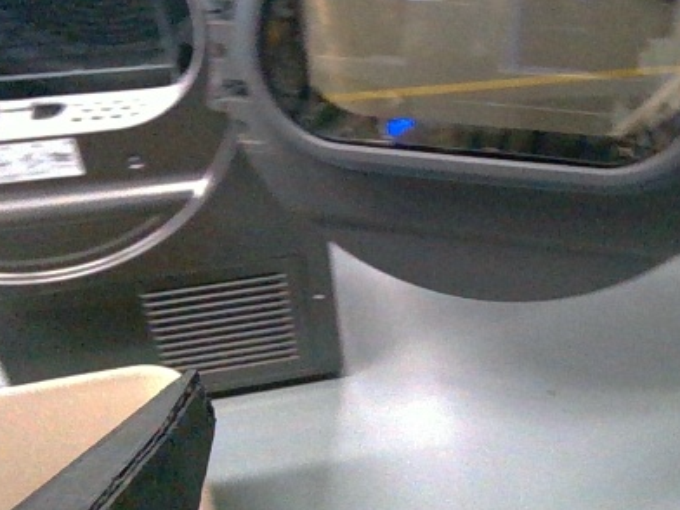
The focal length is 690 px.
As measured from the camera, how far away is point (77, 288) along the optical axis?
0.76m

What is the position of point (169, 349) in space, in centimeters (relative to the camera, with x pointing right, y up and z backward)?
(-19.1, -10.6, -81.4)

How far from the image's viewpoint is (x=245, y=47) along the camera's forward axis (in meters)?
0.50

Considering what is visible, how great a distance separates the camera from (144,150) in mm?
704

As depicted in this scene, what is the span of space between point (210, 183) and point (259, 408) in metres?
0.30

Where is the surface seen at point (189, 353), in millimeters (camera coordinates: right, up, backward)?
(-169, -111, -818)

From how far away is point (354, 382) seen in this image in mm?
883

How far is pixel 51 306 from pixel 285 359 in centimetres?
25.9

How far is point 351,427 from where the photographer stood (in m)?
0.83

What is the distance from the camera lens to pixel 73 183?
717 millimetres

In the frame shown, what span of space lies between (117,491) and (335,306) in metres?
0.73

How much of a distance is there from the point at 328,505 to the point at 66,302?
349mm

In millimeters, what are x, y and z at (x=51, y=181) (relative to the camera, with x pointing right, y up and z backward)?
(-284, 74, -718)

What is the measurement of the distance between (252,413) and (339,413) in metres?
0.10

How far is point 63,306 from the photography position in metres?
0.77

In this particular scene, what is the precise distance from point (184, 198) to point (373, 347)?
13.49 inches

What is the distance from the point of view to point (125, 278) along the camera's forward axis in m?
0.76

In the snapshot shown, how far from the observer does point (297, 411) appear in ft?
2.79
